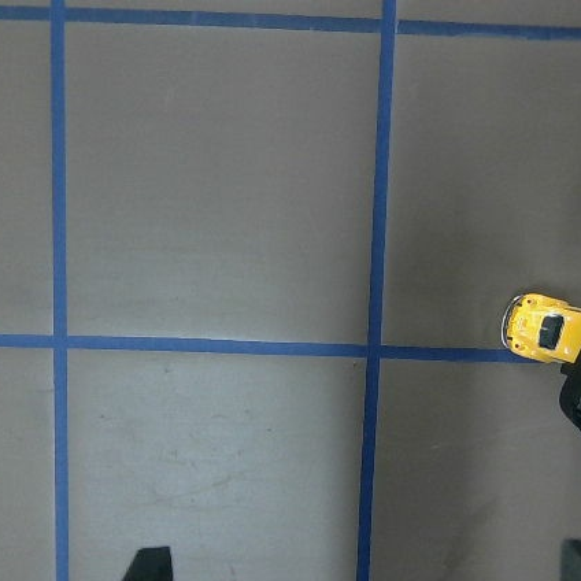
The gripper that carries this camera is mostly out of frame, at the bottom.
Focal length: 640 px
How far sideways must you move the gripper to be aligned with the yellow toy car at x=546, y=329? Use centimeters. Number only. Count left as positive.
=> -14.9
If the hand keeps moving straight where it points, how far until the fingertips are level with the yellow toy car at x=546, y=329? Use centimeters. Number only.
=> 29.2
